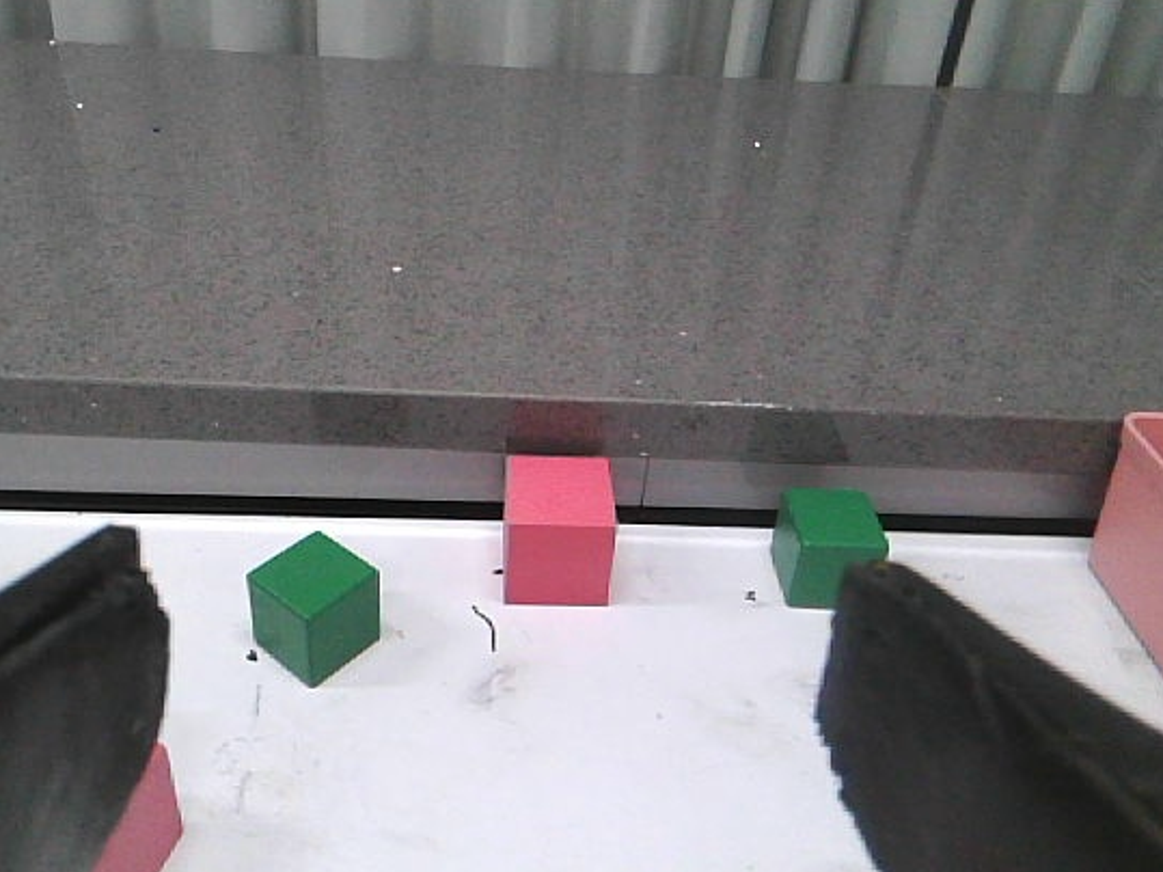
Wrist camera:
What depth would a depth sensor at the camera report for the green cube at pixel <316, 594>, in inches?

20.8 inches

What depth would a depth sensor at the camera report for the pink block at pixel <562, 503>, in inches?

22.8 inches

What depth would a depth sensor at the camera report for the pink tray at pixel <1151, 532>, in inches?

22.6 inches

How wide is the green cube at pixel <316, 594> from the gripper's point of view, in inches?

2.7 inches

Quick check: width of the pink block at pixel <562, 503>, in inches?

2.3 inches

